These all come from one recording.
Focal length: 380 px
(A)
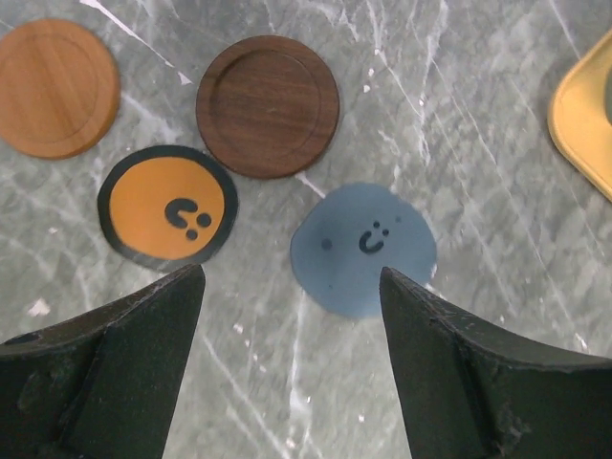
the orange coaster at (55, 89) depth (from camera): 0.239 m.
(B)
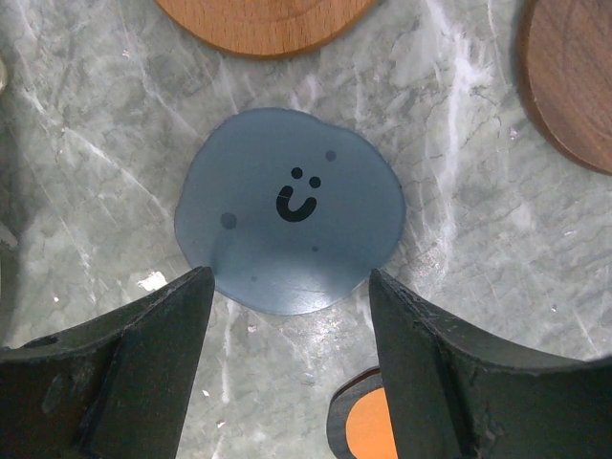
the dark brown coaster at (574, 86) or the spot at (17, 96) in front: The dark brown coaster at (574, 86).
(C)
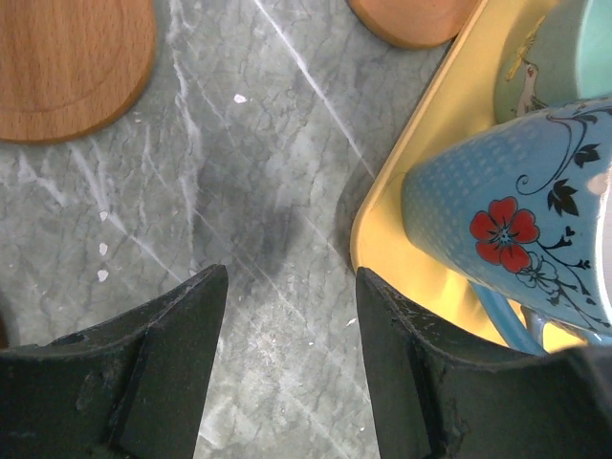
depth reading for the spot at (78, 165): 0.143 m.
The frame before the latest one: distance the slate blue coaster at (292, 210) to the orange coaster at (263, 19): 0.064 m.
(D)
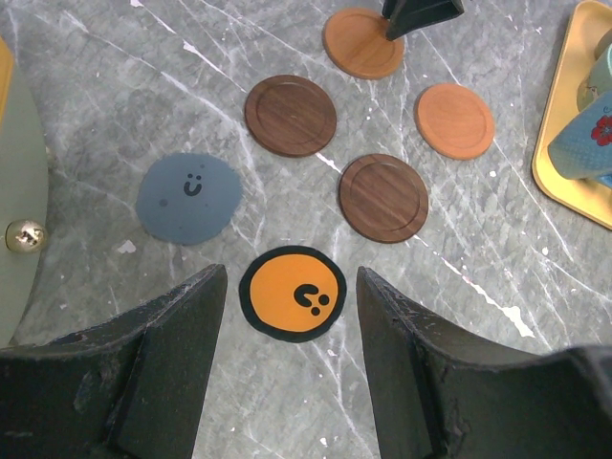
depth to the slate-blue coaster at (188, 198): 0.327 m.
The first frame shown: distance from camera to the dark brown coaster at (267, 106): 0.233 m.
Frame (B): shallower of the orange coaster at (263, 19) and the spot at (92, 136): The orange coaster at (263, 19).
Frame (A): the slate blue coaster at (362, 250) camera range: 0.237 m.
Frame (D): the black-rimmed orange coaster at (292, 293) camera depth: 0.319 m.
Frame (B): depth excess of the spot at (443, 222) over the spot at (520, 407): 0.091 m.
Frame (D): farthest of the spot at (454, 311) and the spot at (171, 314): The spot at (454, 311).
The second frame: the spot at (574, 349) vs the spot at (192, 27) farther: The spot at (574, 349).
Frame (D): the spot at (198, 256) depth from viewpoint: 0.315 m.
